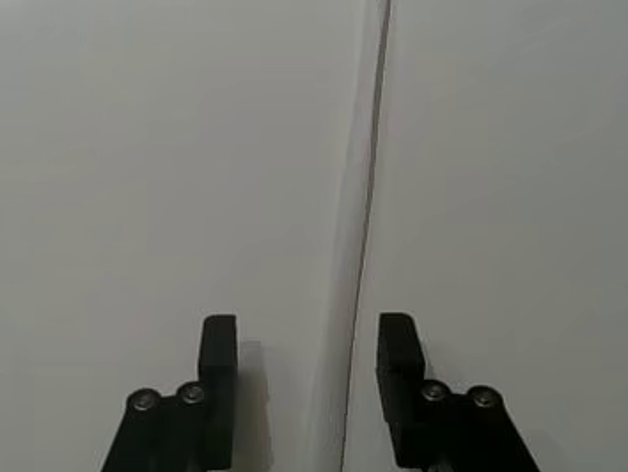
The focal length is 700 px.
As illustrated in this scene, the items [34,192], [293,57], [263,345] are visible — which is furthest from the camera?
[293,57]

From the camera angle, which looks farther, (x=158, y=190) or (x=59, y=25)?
(x=59, y=25)

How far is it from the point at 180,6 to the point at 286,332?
0.143 meters

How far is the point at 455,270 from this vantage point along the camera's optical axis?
204 millimetres

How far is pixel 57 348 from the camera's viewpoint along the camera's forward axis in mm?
187

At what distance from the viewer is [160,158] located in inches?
8.79

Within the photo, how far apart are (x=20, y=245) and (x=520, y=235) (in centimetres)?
14.9

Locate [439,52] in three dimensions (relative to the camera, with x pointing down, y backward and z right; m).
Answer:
(-0.067, -0.253, 0.045)

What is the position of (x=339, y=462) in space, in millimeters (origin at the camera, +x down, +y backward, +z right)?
(56, -177, 6)

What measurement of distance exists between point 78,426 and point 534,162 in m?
0.157

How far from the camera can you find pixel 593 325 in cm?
19.6

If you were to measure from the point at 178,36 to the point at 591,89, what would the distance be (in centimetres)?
14.8

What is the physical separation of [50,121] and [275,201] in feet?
0.277

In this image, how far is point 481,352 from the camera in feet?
0.624

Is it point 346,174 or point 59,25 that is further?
point 59,25

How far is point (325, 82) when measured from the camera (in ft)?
0.798

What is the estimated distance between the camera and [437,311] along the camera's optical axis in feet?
0.644

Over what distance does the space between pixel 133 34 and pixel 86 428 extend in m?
0.148

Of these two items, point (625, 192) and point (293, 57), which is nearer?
point (625, 192)

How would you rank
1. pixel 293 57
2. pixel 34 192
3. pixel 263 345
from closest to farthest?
pixel 263 345 < pixel 34 192 < pixel 293 57

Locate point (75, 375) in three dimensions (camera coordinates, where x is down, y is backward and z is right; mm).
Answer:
(37, -183, -63)

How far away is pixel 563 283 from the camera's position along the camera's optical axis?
0.203m

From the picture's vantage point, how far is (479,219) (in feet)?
0.701
